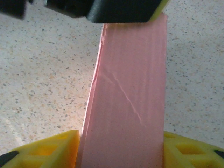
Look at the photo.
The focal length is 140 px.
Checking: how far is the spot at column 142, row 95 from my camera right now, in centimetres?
7.6 cm.
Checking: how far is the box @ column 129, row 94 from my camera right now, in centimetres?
7.5 cm.
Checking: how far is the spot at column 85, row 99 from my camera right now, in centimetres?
17.7 cm.
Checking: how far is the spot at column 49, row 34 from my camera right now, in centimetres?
20.1 cm.
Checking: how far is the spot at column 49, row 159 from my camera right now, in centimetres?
5.8 cm.
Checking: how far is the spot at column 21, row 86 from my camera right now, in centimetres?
17.7 cm.
